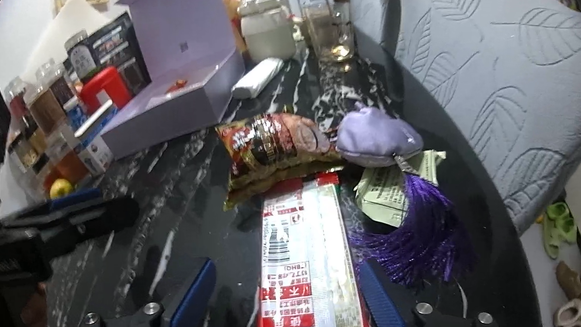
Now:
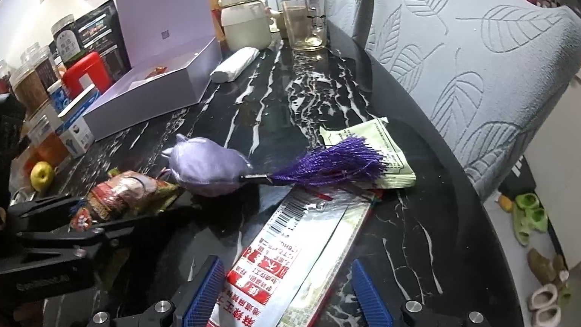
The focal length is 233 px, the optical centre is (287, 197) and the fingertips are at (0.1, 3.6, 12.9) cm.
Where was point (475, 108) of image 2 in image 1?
[518, 130]
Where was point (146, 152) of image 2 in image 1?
[165, 178]
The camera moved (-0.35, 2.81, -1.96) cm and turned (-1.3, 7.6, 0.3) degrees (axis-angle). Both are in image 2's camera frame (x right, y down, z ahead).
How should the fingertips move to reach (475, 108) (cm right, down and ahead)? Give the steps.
Match in image 1: (518, 130)
Lens distortion: too large to triangulate
Depth by eye: about 17.7 cm
Right of the camera: about 20.4 cm
Down from the camera: about -9.6 cm
From the fingertips = (right, down, depth) - fingertips = (20.4, -9.6, 17.7) - (0.1, 3.6, 12.9) = (20.3, -13.2, 4.8) cm
Between the fingers? no
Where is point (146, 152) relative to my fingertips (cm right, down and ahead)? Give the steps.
Match in image 1: (165, 178)
Lens distortion: too large to triangulate
Depth by eye: about 23.4 cm
Right of the camera: about -16.6 cm
Down from the camera: about -5.3 cm
From the fingertips = (right, down, depth) - fingertips = (-16.6, -5.3, 23.4) - (0.1, 3.6, 12.9) = (-16.7, -8.9, 10.5) cm
Between the fingers? no
